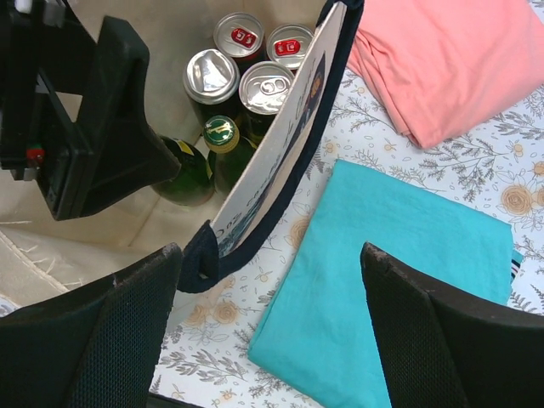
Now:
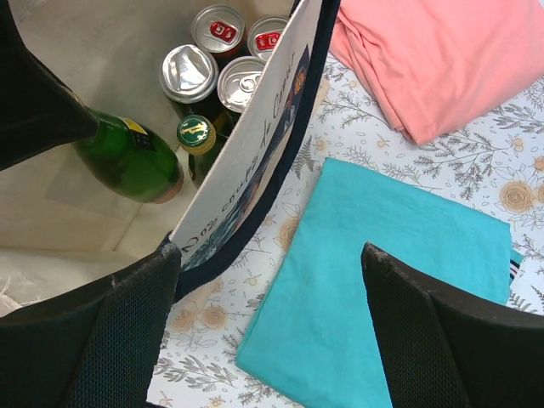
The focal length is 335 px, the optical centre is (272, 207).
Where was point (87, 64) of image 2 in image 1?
hidden
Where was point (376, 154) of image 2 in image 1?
[384, 157]
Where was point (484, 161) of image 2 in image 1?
[486, 165]
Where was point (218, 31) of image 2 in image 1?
[238, 37]
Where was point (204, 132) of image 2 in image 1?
[229, 131]
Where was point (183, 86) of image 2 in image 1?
[206, 88]
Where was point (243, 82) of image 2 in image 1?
[264, 85]
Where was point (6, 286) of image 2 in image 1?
[50, 267]
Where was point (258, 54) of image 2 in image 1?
[277, 59]
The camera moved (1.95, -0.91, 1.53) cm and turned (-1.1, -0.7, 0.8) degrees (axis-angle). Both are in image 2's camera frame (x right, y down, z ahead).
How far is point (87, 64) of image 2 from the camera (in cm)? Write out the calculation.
In image 1: hidden, so can't triangulate
Depth ~ 27.0 cm
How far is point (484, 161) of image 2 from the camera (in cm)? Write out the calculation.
In image 1: (486, 165)
Lens distortion: small
With the camera's turn undone = (486, 165) rotated by (1.1, 0.7, -0.8) degrees = (492, 155)
Disparity in x = 492 - 484 = 8 px, too small to triangulate
Depth ~ 42.1 cm
